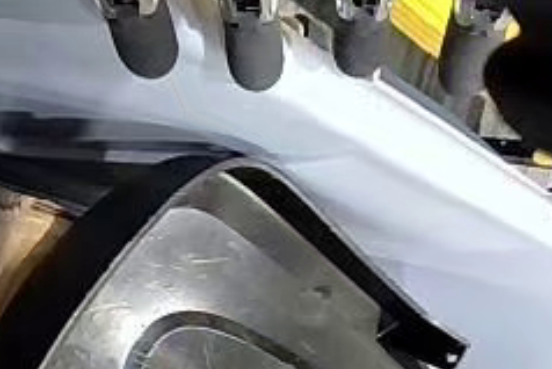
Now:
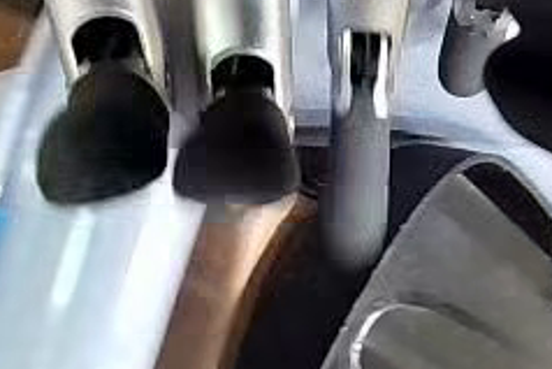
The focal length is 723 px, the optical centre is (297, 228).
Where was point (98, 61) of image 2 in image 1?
on the gripper
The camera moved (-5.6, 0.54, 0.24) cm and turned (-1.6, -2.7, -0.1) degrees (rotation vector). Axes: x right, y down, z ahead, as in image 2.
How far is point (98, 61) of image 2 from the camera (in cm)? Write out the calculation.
Same point in image 1: it moves with the camera, so can't triangulate
Estimated depth ≈ 11.6 cm
